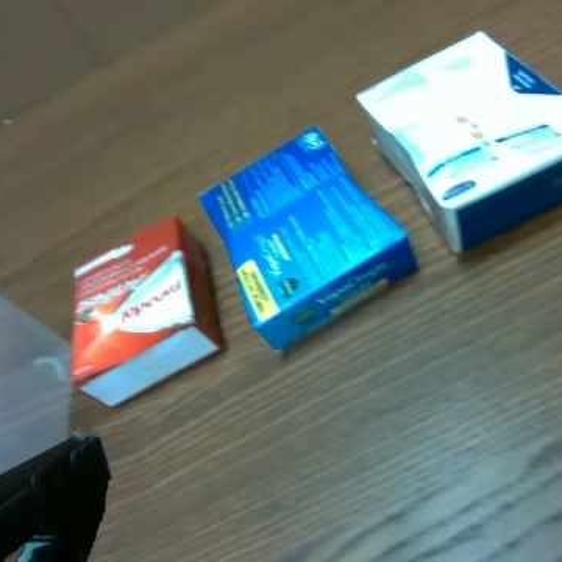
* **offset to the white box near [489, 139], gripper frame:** right by 6.7 centimetres, up by 3.3 centimetres and forward by 16.6 centimetres
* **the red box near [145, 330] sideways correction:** left by 9.6 centimetres
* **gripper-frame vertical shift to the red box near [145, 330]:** down by 5.5 centimetres
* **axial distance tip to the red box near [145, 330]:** 14.3 centimetres
